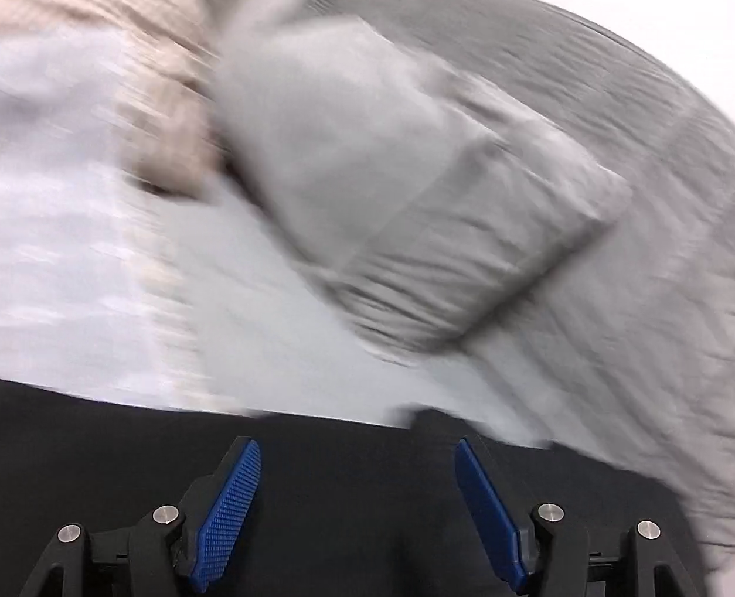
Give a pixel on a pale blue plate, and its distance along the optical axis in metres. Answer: No pale blue plate in view, so I can't say.
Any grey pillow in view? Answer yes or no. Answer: Yes.
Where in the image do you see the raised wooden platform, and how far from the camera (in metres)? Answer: I don't see any raised wooden platform in this image.
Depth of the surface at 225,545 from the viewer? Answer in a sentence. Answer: The surface at 225,545 sits about 0.069 metres away.
